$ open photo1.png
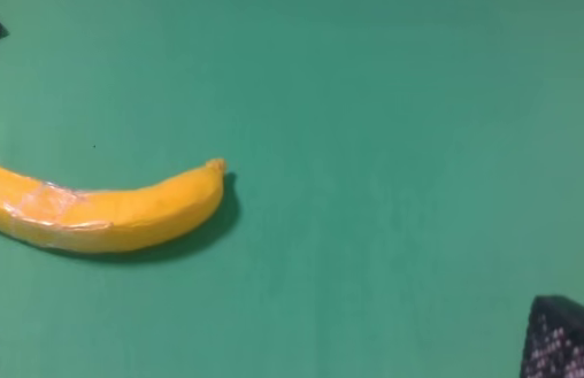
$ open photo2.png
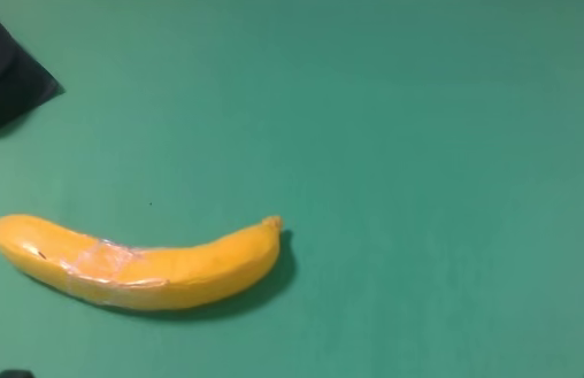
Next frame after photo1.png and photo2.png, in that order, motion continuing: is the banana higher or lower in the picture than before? Lower.
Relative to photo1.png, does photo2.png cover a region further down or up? Up.
